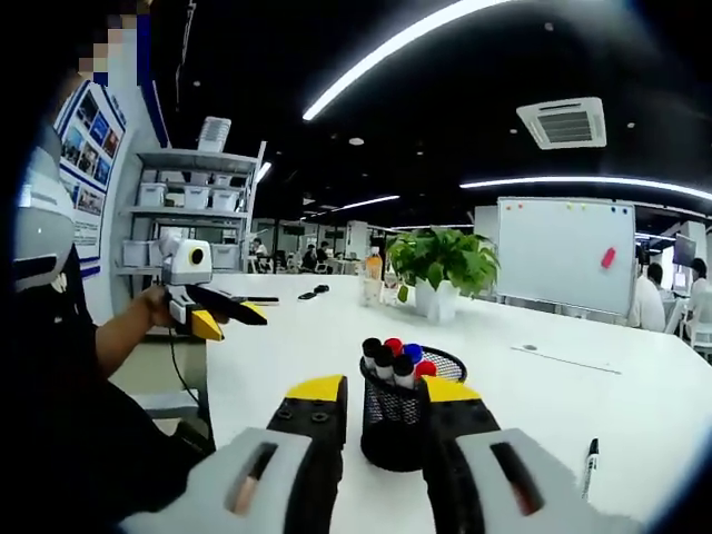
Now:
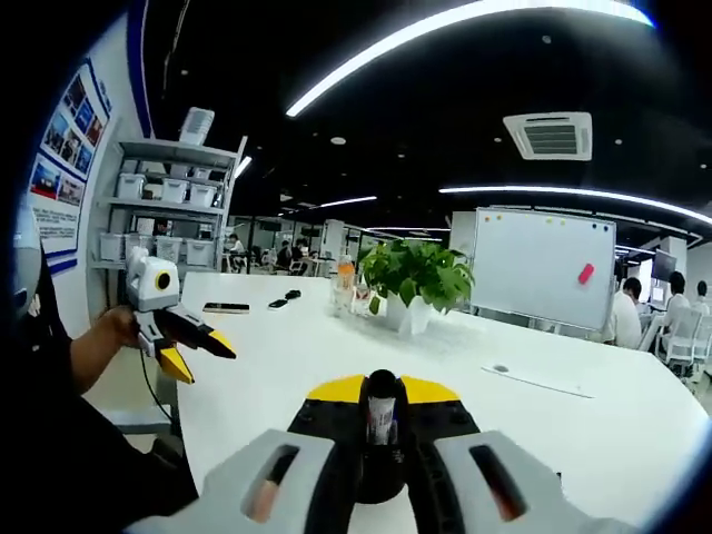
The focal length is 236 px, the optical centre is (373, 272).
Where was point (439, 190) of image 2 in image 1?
[460, 186]
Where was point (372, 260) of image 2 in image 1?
[398, 249]
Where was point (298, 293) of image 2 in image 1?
[326, 287]
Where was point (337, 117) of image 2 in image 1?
[353, 118]
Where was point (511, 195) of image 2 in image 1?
[530, 187]
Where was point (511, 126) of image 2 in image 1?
[524, 116]
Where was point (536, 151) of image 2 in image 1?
[552, 140]
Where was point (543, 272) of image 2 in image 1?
[566, 258]
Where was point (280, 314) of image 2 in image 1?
[310, 305]
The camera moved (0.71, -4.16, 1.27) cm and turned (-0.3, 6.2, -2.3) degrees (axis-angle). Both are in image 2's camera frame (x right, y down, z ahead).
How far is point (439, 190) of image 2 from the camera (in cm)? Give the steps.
Match in image 1: (460, 186)
Lens distortion: too large to triangulate
Depth ≈ 444.4 cm
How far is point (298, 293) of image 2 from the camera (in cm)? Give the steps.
Match in image 1: (326, 287)
Lens distortion: small
Corrected for the turn = (326, 287) rotated by (0.3, -6.2, 2.3) degrees = (298, 284)
Disparity in y = 284 − 293 = -9 px, too small to triangulate
Depth ≈ 110.9 cm
